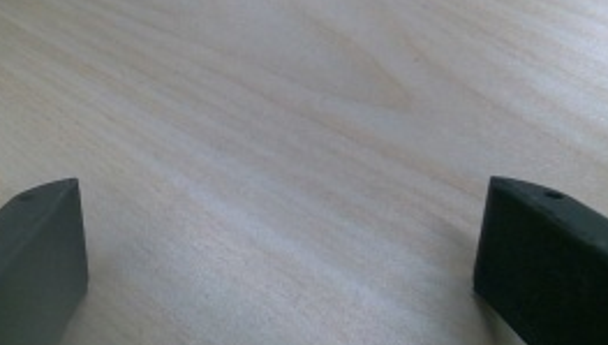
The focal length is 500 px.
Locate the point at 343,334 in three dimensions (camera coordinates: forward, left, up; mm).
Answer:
(100, -7, -32)

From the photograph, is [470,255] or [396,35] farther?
[396,35]

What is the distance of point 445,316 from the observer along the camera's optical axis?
0.10 m

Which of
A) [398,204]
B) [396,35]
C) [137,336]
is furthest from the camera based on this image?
[396,35]

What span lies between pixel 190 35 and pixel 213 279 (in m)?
0.07

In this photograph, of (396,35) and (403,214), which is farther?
(396,35)

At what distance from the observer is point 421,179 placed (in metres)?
0.12

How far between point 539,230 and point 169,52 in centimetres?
9.5

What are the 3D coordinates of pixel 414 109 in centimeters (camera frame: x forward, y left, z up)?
(12.9, -2.7, 1.5)

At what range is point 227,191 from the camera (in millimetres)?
112

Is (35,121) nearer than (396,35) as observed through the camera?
Yes

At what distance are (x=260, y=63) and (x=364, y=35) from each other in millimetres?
30

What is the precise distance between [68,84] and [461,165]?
0.322ft

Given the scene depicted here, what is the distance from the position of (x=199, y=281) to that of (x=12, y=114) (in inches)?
2.52

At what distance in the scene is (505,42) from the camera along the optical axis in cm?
14.2

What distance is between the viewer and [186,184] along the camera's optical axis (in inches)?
4.41

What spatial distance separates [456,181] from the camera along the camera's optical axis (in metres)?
0.12

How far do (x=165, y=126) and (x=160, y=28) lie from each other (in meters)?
0.03

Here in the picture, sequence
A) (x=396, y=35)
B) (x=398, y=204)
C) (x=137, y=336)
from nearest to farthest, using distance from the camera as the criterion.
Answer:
(x=137, y=336), (x=398, y=204), (x=396, y=35)

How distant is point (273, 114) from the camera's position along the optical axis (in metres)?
0.12

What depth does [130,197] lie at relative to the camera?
0.11 metres

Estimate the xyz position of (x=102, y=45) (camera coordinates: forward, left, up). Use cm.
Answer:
(12.9, 5.4, 3.4)

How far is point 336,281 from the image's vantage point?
0.10 m
